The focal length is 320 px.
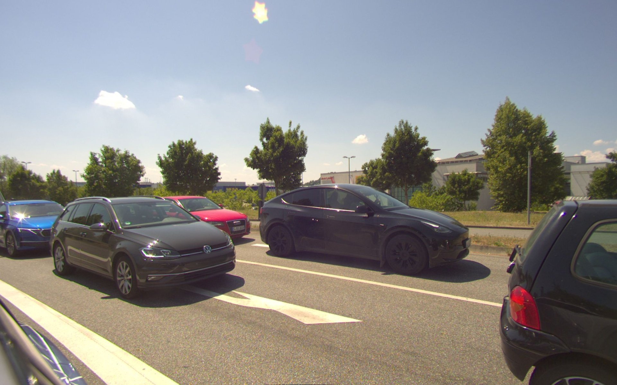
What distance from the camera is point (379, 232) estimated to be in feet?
19.5

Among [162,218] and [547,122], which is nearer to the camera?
[162,218]

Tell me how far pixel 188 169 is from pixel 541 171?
33696 mm

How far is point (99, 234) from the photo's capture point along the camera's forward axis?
199 inches

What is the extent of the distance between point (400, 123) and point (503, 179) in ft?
31.2

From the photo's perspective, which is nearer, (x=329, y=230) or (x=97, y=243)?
(x=97, y=243)

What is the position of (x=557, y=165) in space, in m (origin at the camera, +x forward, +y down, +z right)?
(22.07, -1.75, 17.46)

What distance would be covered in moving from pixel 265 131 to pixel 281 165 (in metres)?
3.76

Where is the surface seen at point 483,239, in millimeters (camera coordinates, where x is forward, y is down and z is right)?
(7801, 1147, 4365)

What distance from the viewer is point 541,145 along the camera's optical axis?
881 inches

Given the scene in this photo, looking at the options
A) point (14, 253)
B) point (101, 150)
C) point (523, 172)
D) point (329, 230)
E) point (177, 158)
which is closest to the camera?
point (329, 230)

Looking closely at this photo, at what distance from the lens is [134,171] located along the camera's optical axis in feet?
138

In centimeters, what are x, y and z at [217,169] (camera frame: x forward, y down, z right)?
(3945, -263, -1066)

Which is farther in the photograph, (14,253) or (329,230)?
(14,253)

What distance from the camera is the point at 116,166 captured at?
4017cm

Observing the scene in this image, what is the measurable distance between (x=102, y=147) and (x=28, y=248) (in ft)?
130

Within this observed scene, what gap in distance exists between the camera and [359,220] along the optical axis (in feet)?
20.0

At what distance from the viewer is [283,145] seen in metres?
29.9

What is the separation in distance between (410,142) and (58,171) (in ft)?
197

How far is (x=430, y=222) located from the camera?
18.2 feet

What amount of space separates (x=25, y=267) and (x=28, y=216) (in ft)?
9.02

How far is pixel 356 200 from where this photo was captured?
7.55 metres

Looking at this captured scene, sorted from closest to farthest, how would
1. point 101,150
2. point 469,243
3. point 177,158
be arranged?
1. point 469,243
2. point 177,158
3. point 101,150
